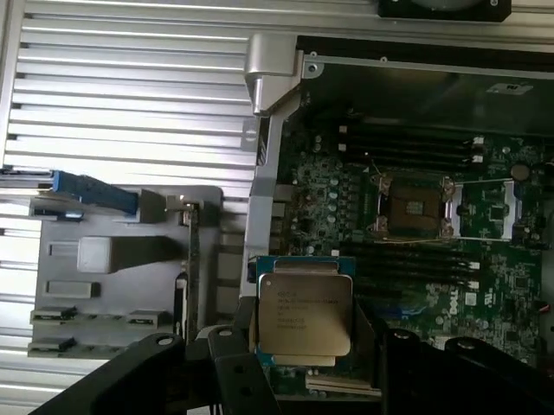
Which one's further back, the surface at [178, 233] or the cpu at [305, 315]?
surface at [178, 233]
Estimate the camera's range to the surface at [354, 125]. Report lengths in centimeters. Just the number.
37.9
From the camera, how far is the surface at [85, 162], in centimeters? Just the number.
42.3
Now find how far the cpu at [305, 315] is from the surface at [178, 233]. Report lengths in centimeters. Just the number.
29.1
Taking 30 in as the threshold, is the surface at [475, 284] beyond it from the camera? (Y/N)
N
